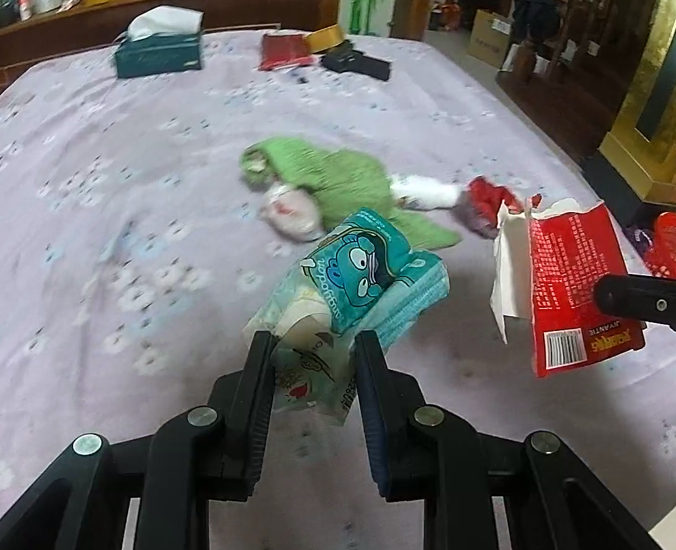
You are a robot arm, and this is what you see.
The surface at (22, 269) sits 0.247 m from the camera.
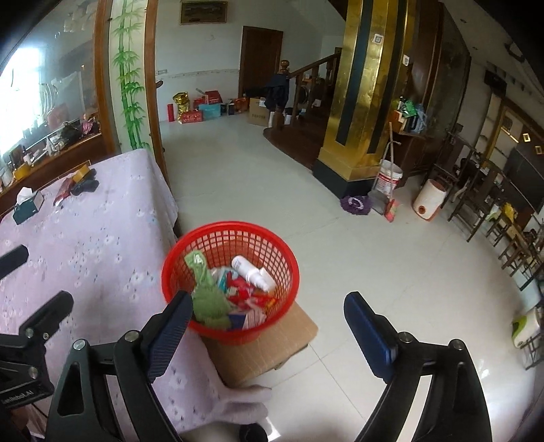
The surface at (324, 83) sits 2.513 m from the camera.
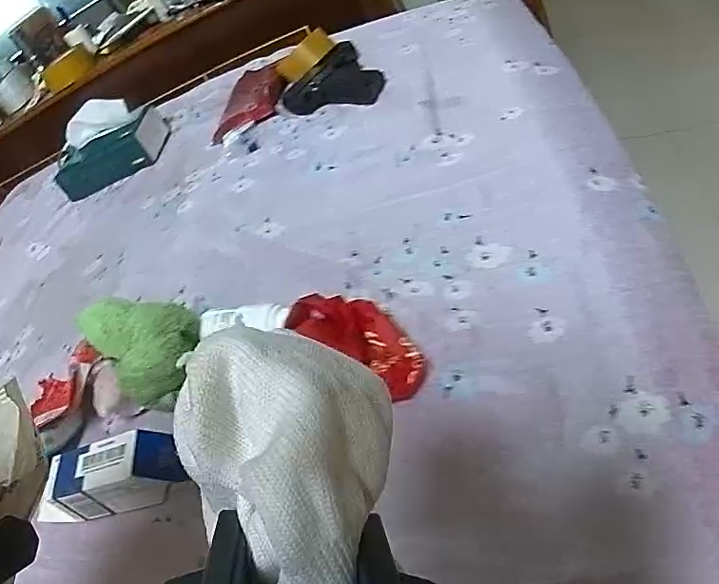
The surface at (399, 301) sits 0.362 m from the camera.
